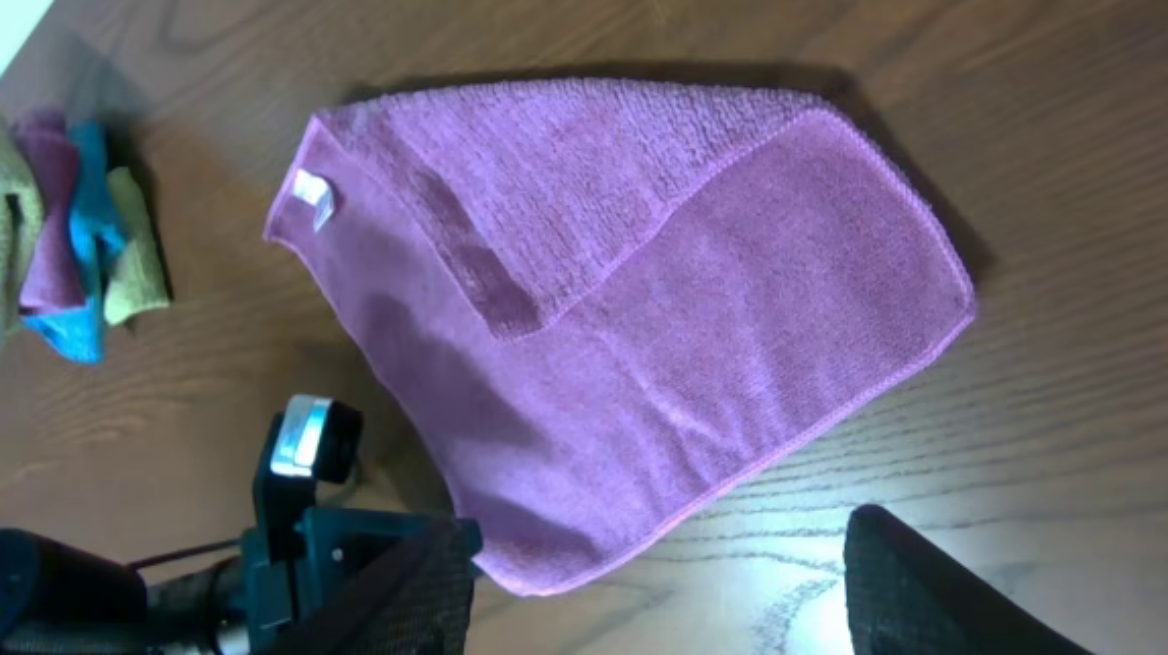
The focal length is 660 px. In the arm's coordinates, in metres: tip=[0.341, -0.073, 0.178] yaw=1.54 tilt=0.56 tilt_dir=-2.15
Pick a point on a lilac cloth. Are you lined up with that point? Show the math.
Lilac cloth: pixel (637, 271)
Spot straight below the gripper: (870, 345)
Offset right in the picture ≈ -0.104 m
Offset up in the picture ≈ 0.025 m
Picture right, in the arm's axes = (cos(yaw), sin(yaw)) = (cos(1.54), sin(1.54)) = (0.031, 1.000)
Picture up, in the arm's axes = (-sin(yaw), cos(yaw)) = (-1.000, 0.031)
Move = offset right · picture right + offset up · picture up = -0.104 · (0.031, 1.000) + 0.025 · (-1.000, 0.031) = (-0.028, -0.103) m
Goal = tip + move = (0.341, -0.073) + (-0.028, -0.103) = (0.313, -0.176) m
Distance to move = √((-0.028)² + (-0.103)²) = 0.107 m
Lined up (within 0.02 m)? 0.107 ≥ 0.02, so no
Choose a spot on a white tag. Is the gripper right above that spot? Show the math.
White tag: pixel (312, 190)
Spot straight below the gripper: (870, 345)
Offset right in the picture ≈ -0.324 m
Offset up in the picture ≈ 0.066 m
Picture right, in the arm's axes = (cos(yaw), sin(yaw)) = (cos(1.54), sin(1.54)) = (0.031, 1.000)
Picture up, in the arm's axes = (-sin(yaw), cos(yaw)) = (-1.000, 0.031)
Move = offset right · picture right + offset up · picture up = -0.324 · (0.031, 1.000) + 0.066 · (-1.000, 0.031) = (-0.076, -0.322) m
Goal = tip + move = (0.341, -0.073) + (-0.076, -0.322) = (0.265, -0.395) m
Distance to move = √((-0.076)² + (-0.322)²) = 0.331 m
Lined up (within 0.02 m)? 0.331 ≥ 0.02, so no
